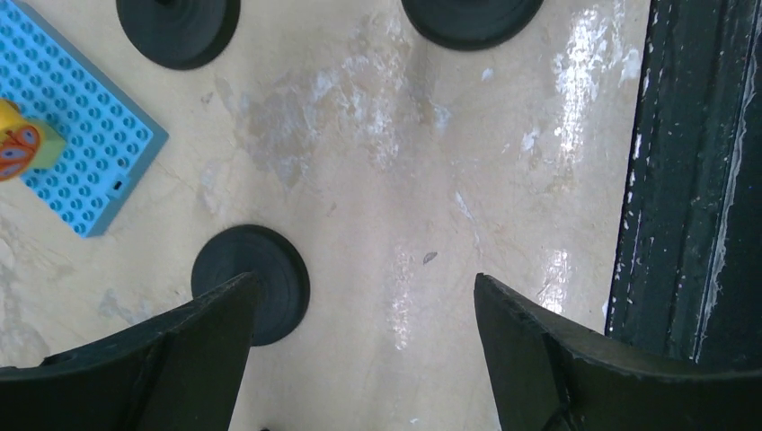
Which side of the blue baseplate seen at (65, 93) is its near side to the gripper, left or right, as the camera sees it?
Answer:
Right.
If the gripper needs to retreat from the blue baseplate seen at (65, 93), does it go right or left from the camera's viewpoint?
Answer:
Right.
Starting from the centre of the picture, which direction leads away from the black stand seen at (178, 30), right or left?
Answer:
Right.
